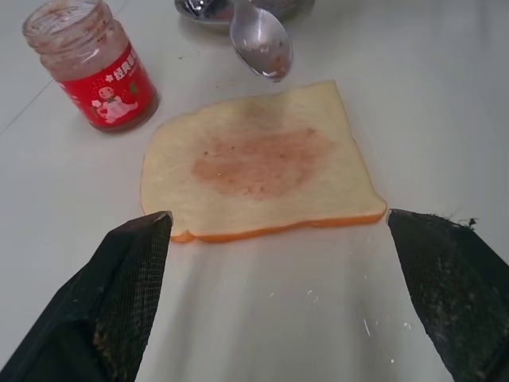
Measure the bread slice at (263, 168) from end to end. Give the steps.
True size: about 13.2 cm
Endpoints: (141, 193), (358, 150)
Apparent size = sqrt((358 - 141)^2 + (193 - 150)^2) = 221 px
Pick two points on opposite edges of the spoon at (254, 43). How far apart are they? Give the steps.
True size: about 2.7 cm
Endpoints: (240, 58), (277, 20)
Apparent size = sqrt((277 - 240)^2 + (58 - 20)^2) = 53 px
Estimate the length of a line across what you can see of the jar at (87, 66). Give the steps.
True size: about 5.4 cm
Endpoints: (61, 85), (128, 39)
Apparent size = sqrt((128 - 61)^2 + (85 - 39)^2) = 81 px
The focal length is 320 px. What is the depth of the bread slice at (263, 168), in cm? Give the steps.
Distance from the camera = focal length * true size / apparent size = 320 * 13.2 / 221 = 19.1 cm
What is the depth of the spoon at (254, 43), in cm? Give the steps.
Distance from the camera = focal length * true size / apparent size = 320 * 2.7 / 53 = 16.3 cm
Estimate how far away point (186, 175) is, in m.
0.19
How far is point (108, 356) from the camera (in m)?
0.06
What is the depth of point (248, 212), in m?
0.17
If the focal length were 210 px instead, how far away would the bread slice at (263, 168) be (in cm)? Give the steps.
Distance from the camera = focal length * true size / apparent size = 210 * 13.2 / 221 = 12.5 cm
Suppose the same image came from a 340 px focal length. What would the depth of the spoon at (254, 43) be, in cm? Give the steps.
Distance from the camera = focal length * true size / apparent size = 340 * 2.7 / 53 = 17.3 cm
